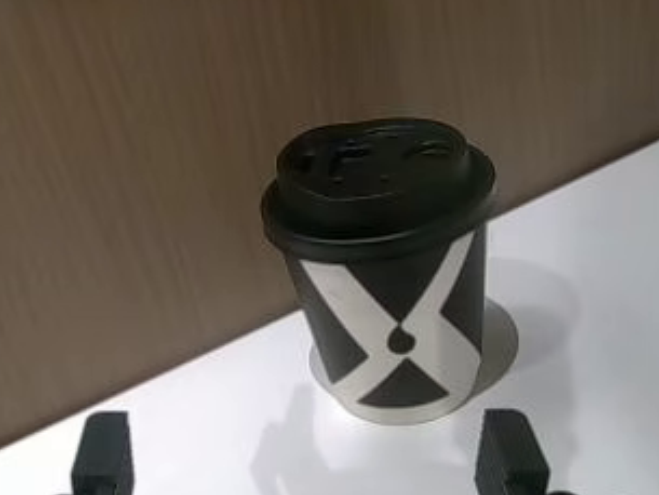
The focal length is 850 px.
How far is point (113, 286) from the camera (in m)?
0.390
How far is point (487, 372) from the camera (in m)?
0.362
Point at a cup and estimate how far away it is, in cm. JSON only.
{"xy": [374, 206], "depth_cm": 29.2}
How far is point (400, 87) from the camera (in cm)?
41.9
